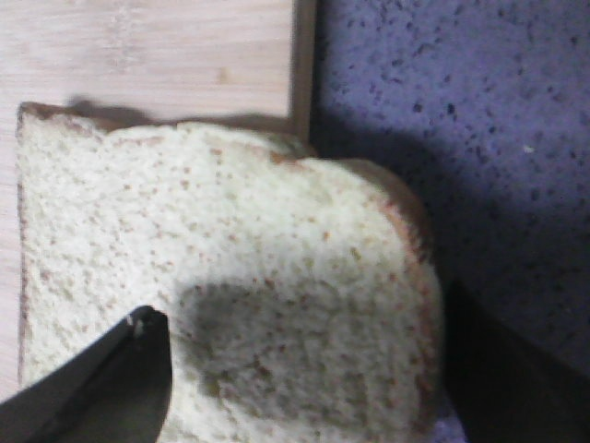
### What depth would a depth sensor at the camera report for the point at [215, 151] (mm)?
120 mm

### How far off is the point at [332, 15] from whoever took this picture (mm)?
141 mm

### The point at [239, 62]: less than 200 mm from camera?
Yep

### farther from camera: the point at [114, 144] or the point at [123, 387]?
The point at [114, 144]

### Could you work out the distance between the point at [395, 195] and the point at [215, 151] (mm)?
48 mm

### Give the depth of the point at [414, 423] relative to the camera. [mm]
106 mm

